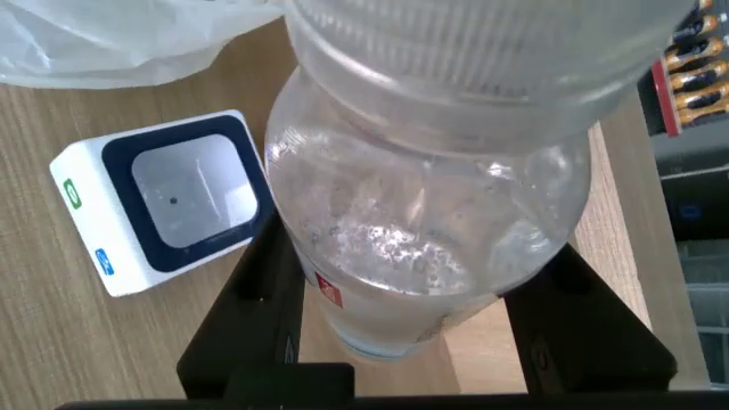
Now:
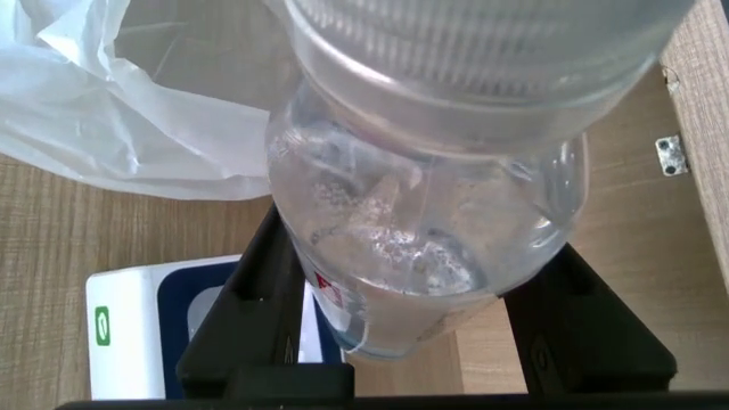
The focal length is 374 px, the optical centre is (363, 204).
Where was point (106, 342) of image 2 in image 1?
[79, 204]
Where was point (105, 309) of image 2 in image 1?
[69, 181]
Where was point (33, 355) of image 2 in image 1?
[30, 225]
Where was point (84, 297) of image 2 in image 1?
[52, 179]
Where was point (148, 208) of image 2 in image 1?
[83, 106]
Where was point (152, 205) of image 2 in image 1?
[85, 103]
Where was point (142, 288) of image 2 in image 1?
[89, 157]
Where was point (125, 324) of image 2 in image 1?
[86, 185]
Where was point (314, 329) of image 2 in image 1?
[244, 177]
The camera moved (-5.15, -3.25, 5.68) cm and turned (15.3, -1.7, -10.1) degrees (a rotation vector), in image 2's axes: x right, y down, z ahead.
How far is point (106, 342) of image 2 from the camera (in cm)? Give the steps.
Same point in image 1: (79, 204)
Lens distortion: small
Without the rotation = (79, 204) rotated by (-15.3, 1.7, 10.1) degrees = (87, 255)
Disparity in y = 255 − 342 = -87 px
Pixels from centre = 255 − 204 = 51 px
Depth = (focal length × move down − pixels from centre × move ahead) ÷ disparity = (374 × (-3.25) − 51 × 5.68) ÷ (-87) = (-1215.5 − 289.68) ÷ (-87) = -1505.18 ÷ (-87) = 17.3 cm
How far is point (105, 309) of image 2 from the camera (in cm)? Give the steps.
Same point in image 1: (69, 181)
Lens distortion: small
Without the rotation = (69, 181) rotated by (-15.3, 1.7, 10.1) degrees = (86, 231)
Disparity in y = 231 − 309 = -78 px
Pixels from centre = 231 − 204 = 27 px
Depth = (focal length × move down − pixels from centre × move ahead) ÷ disparity = (374 × (-3.25) − 27 × 5.68) ÷ (-78) = (-1215.5 − 153.36) ÷ (-78) = -1368.86 ÷ (-78) = 17.5 cm
